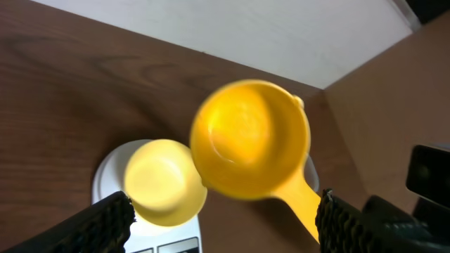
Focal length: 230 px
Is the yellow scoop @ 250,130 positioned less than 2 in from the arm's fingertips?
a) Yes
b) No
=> b)
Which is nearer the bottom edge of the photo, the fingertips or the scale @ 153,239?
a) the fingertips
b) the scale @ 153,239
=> b)
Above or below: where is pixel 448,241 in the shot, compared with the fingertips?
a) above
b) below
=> b)
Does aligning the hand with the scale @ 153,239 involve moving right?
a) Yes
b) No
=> b)
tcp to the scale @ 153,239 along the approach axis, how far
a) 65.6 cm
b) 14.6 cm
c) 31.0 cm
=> b)
